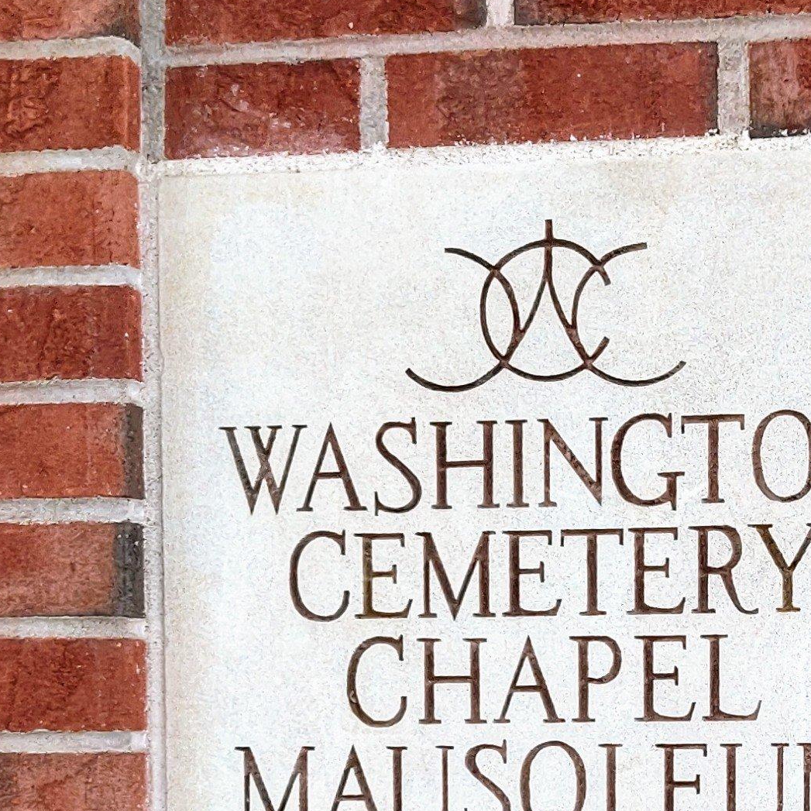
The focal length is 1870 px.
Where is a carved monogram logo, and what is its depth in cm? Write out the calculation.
Location: (553, 297)
Endpoints: (407, 370), (646, 248)
Apparent size = sqrt((646 - 407)**2 + (370 - 248)**2) = 268 px
Actual size ~ 15.4 cm
Depth = focal length * actual size / apparent size = 1870 * 15.4 / 268 = 107.5 cm
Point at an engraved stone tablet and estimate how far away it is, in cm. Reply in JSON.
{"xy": [576, 564], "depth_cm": 107.4}
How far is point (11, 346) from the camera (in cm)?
106.1
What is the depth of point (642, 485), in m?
1.069
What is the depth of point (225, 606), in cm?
108.6
